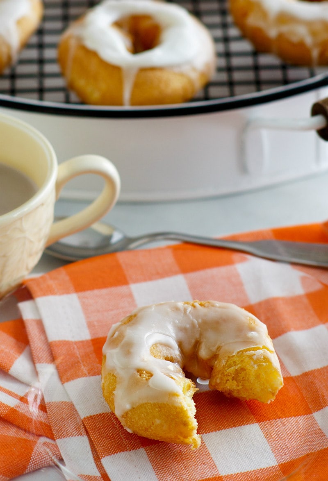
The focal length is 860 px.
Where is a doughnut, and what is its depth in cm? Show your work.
Location: (191, 351)
Edge pixels: (103, 387), (270, 341)
Span in pixels = √((270 − 103)² + (387 − 341)²) = 173 px
True span ≈ 6.9 cm
Distance from the camera = focal length × true span ÷ span in pixels = 860 × 6.9 ÷ 173 = 34.3 cm
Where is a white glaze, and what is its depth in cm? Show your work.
Location: (183, 343)
Edge pixels: (102, 373), (257, 320)
Span in pixels = √((257 − 102)² + (373 − 320)²) = 164 px
True span ≈ 6.7 cm
Distance from the camera = focal length × true span ÷ span in pixels = 860 × 6.7 ÷ 164 = 35.1 cm
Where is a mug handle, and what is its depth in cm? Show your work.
Location: (96, 204)
Edge pixels: (46, 246), (103, 157)
Span in pixels = √((103 − 46)² + (246 − 157)²) = 106 px
True span ≈ 5.0 cm
Distance from the camera = focal length × true span ÷ span in pixels = 860 × 5.0 ÷ 106 = 40.6 cm
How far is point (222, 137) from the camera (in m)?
0.468
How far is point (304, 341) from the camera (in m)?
0.378
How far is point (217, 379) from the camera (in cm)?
34.4
